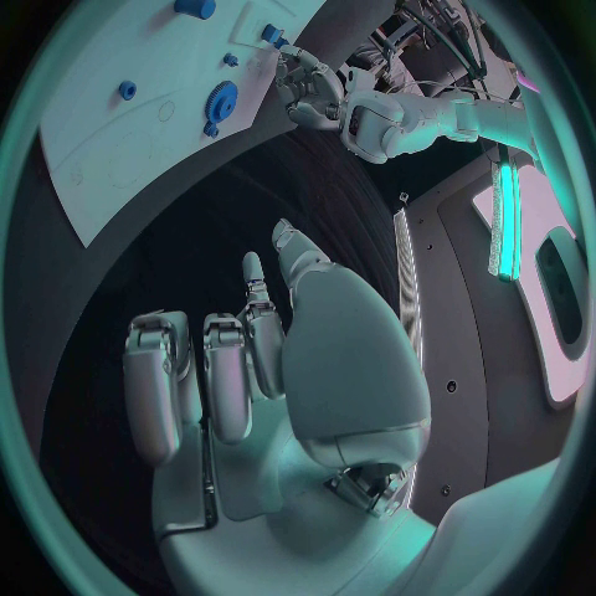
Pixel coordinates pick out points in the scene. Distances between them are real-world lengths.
Q: Based on this photo, what's the distance between the point at (189, 170) and the point at (442, 287)? Use a full sentence.
A: The Euclidean distance from the point at (189, 170) to the point at (442, 287) measures 223 cm.
Q: Can you tell how far the point at (395, 181) is from the camera? Use a full sentence.
A: The range from the camera to the point at (395, 181) is 229 cm.
Q: which one closer to camera, the point at (179, 181) or the point at (375, 194)? Use a full sentence.
A: Of the point at (179, 181) and the point at (375, 194), the one in front from the camera's view is the point at (179, 181).
